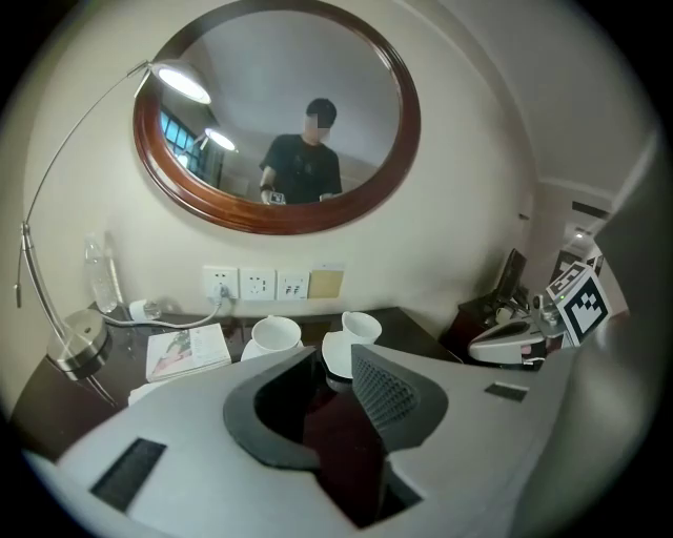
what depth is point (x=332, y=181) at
It's roughly 36.5 cm from the lens.
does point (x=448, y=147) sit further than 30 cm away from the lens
yes
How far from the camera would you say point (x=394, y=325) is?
50.4 cm from the camera.
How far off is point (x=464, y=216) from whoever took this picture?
The depth is 63.1 cm.
